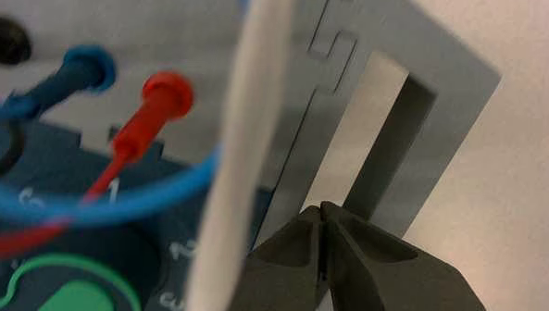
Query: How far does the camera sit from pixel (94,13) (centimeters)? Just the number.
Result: 11.5
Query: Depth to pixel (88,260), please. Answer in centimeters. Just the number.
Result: 12.3
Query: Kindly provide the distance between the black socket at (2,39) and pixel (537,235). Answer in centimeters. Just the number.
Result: 29.0
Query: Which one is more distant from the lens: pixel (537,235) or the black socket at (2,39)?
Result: pixel (537,235)
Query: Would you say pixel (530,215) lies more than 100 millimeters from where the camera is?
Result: yes
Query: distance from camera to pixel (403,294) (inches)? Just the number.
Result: 2.9
